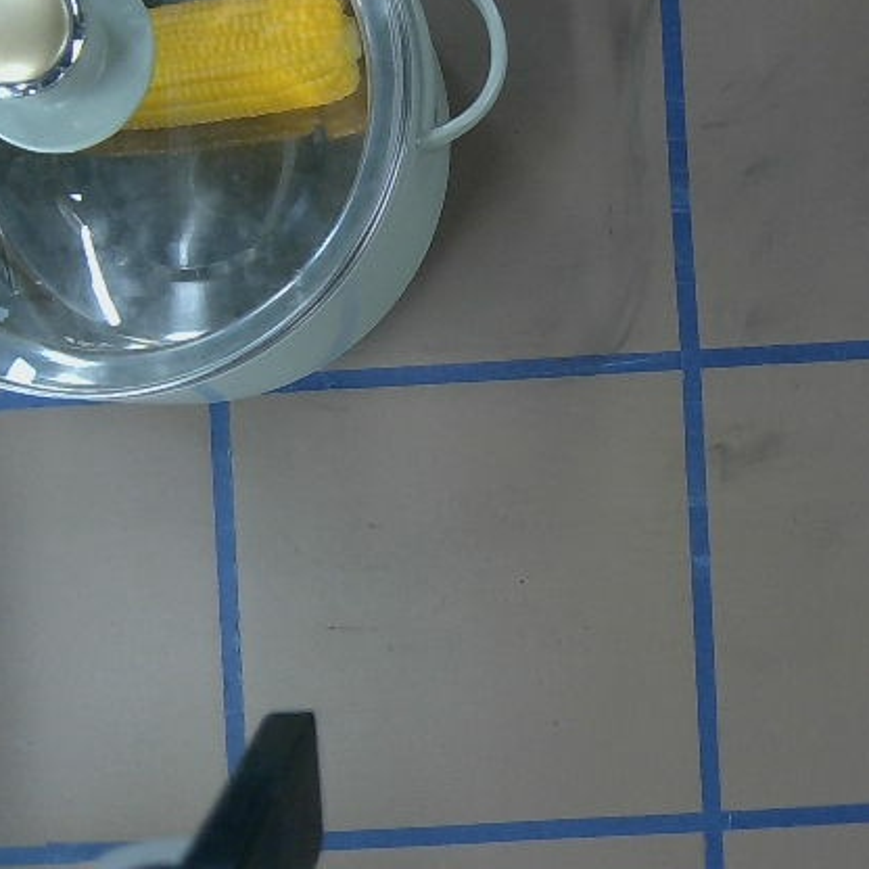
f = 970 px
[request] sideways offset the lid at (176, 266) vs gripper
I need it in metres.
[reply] The left-right offset of the lid at (176, 266) with respect to the end effector is 0.179 m to the left.
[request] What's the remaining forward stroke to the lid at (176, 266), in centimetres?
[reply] The gripper's remaining advance to be level with the lid at (176, 266) is 29.8 cm.
